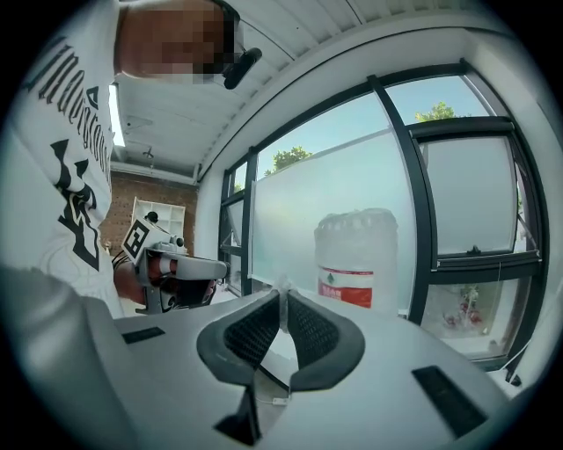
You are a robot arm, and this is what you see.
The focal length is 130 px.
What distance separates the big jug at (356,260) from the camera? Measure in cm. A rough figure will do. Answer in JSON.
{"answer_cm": 30}
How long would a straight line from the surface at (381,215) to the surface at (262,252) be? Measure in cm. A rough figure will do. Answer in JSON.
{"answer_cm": 139}
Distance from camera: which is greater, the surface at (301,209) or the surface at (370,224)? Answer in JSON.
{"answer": "surface at (301,209)"}
